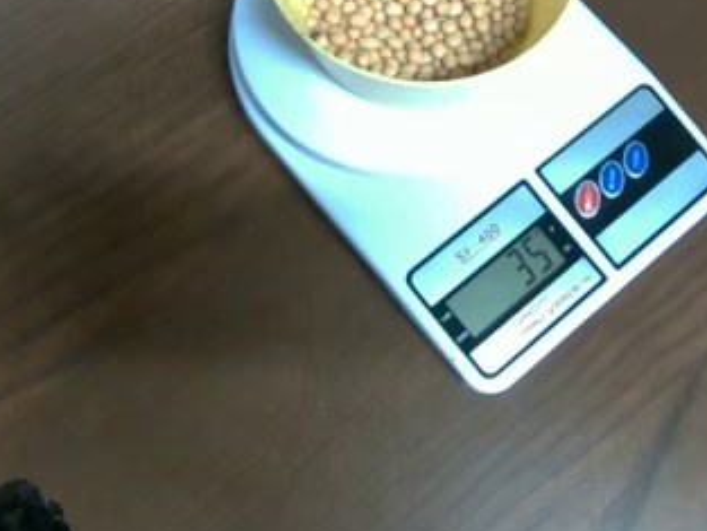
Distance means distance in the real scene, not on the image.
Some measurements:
<question>What is the Euclidean distance between the spot at (430, 50) and the spot at (649, 434)? Reply in plain English.</question>
<answer>Roughly 7.2 inches.</answer>
<question>How far apart, point to point, are the spot at (586, 310) and the spot at (581, 100)? Reply in plain English.</question>
<answer>Estimated: 3.6 inches.</answer>
<question>Check whether the distance from the camera to the spot at (581, 100) is below 7 inches.</question>
<answer>no</answer>
<question>Where along the depth axis is the spot at (317, 143), counting from the camera? Reply in plain English.</question>
<answer>It's about 11.9 inches away.</answer>
<question>What depth would a depth sensor at the camera report for the spot at (430, 50)? Reply in plain English.</question>
<answer>Roughly 11.4 inches.</answer>
